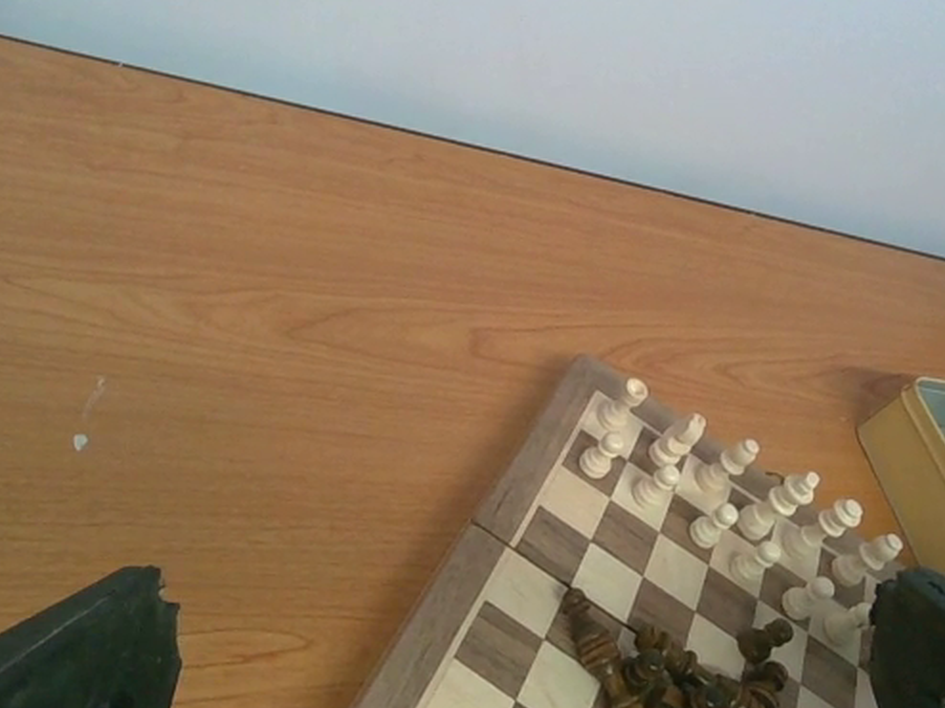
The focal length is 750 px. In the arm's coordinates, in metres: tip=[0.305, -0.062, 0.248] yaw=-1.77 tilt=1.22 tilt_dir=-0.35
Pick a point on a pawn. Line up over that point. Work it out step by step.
Pawn: pixel (704, 529)
Going straight down, the gripper lands: below the picture
Gap right in the picture ≈ 0.185 m
Gap up in the picture ≈ 0.158 m
Picture right, in the arm's axes = (cos(yaw), sin(yaw)) = (cos(-1.77), sin(-1.77)) = (-0.198, -0.980)
Picture up, in the arm's axes = (-sin(yaw), cos(yaw)) = (0.980, -0.198)
Move = gap right · picture right + gap up · picture up = 0.185 · (-0.198, -0.980) + 0.158 · (0.980, -0.198) = (0.118, -0.213) m
Target = tip + move = (0.305, -0.062) + (0.118, -0.213) = (0.423, -0.275) m
Distance to move = √(0.118² + (-0.213)²) = 0.244 m
Lined up before the move (within 0.02 m)? 0.244 ≥ 0.02, so no
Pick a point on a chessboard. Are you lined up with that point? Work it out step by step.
Chessboard: pixel (479, 707)
Going straight down, the gripper lands: below the picture
Gap right in the picture ≈ 0.070 m
Gap up in the picture ≈ 0.059 m
Picture right, in the arm's axes = (cos(yaw), sin(yaw)) = (cos(-1.77), sin(-1.77)) = (-0.198, -0.980)
Picture up, in the arm's axes = (-sin(yaw), cos(yaw)) = (0.980, -0.198)
Move = gap right · picture right + gap up · picture up = 0.070 · (-0.198, -0.980) + 0.059 · (0.980, -0.198) = (0.044, -0.080) m
Target = tip + move = (0.305, -0.062) + (0.044, -0.080) = (0.349, -0.142) m
Distance to move = √(0.044² + (-0.080)²) = 0.091 m
Lined up (within 0.02 m)? 0.091 ≥ 0.02, so no
